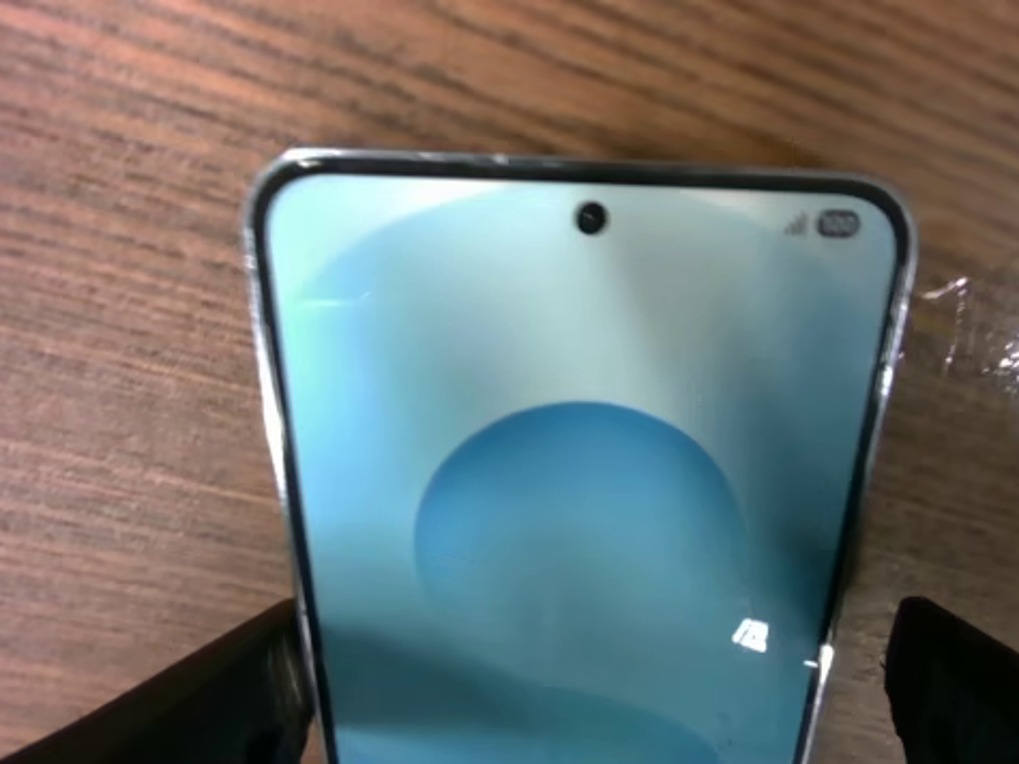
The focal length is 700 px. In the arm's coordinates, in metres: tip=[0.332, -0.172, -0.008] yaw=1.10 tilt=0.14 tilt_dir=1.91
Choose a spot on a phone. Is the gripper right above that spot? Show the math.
Phone: pixel (580, 340)
Going straight down, the gripper lands at: (605, 634)
Offset right in the picture ≈ -0.004 m
Offset up in the picture ≈ 0.043 m
Picture right, in the arm's axes = (cos(yaw), sin(yaw)) = (cos(1.10), sin(1.10)) = (0.454, 0.891)
Picture up, in the arm's axes = (-sin(yaw), cos(yaw)) = (-0.891, 0.454)
Move = offset right × picture right + offset up × picture up = -0.004 × (0.454, 0.891) + 0.043 × (-0.891, 0.454) = (-0.040, 0.016) m
New position = tip + move = (0.332, -0.172) + (-0.040, 0.016) = (0.292, -0.156) m
Distance to move = √((-0.040)² + 0.016²) = 0.043 m
Lined up (within 0.02 m)? 0.043 ≥ 0.02, so no
